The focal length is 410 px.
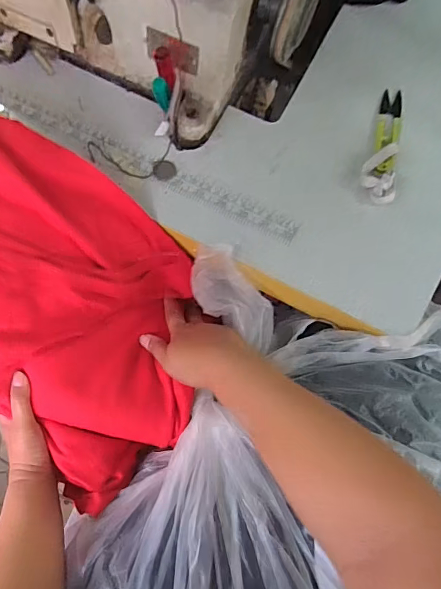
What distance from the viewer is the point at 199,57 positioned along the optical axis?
0.446 metres

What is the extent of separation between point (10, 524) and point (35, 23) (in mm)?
501

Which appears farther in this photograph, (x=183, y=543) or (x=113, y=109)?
(x=113, y=109)

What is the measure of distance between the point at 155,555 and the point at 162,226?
0.321 metres

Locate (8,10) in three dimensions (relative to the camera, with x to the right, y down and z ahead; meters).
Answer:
(-0.224, -0.279, 0.469)

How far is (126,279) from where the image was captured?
44.1 centimetres

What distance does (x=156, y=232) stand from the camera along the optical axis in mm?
454

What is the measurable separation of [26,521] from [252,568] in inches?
8.28

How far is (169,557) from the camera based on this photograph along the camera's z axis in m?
0.298

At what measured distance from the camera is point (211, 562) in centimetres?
29.6

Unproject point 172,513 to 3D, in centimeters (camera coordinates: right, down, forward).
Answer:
(-4.3, 19.4, 32.4)

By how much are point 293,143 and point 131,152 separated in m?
0.174

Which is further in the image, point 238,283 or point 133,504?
point 238,283

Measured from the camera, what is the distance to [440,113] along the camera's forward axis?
1.737 ft

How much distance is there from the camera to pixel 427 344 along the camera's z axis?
45.5 cm

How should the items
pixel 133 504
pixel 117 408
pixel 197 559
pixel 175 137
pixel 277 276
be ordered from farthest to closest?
pixel 175 137, pixel 277 276, pixel 117 408, pixel 133 504, pixel 197 559

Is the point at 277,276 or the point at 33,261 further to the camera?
the point at 277,276

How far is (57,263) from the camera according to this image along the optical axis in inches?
15.17

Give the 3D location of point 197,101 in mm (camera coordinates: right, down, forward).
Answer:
(-33, -185, 478)

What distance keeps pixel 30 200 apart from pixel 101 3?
19.9 centimetres

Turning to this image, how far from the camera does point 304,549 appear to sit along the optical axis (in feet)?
1.031

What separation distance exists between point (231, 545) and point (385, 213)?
35.8cm

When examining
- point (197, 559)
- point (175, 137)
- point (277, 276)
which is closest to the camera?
point (197, 559)
